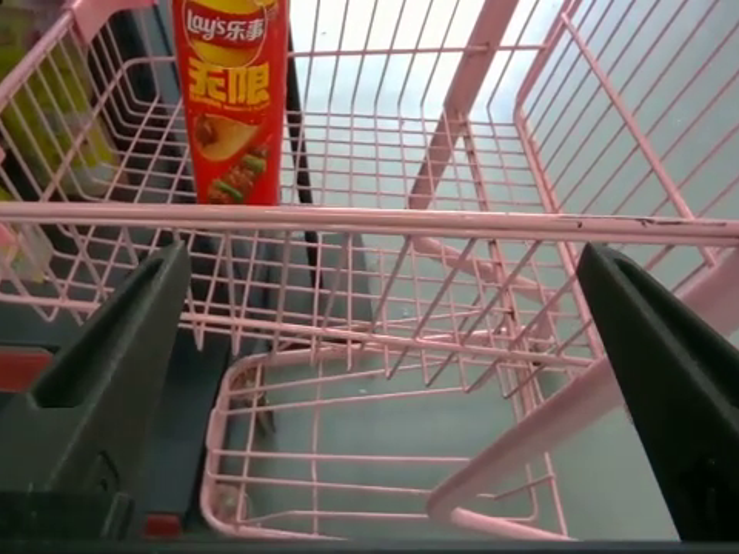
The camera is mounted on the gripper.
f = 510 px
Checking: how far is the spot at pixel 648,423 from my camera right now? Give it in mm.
95 mm
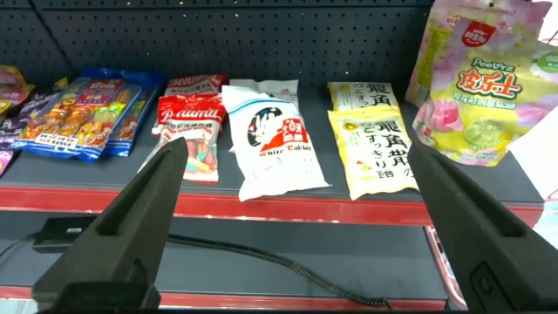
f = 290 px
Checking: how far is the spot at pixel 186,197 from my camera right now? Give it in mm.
429 mm
